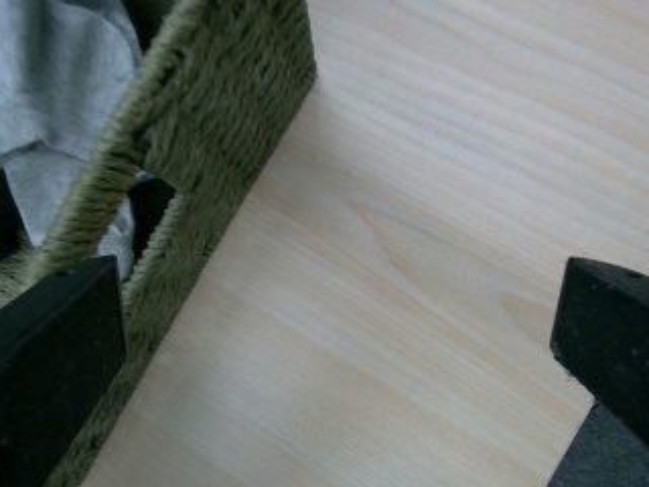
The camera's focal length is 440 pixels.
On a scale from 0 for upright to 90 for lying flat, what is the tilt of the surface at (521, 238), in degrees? 90
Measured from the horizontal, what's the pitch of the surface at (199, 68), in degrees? 90
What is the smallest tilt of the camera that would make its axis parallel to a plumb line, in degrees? 5
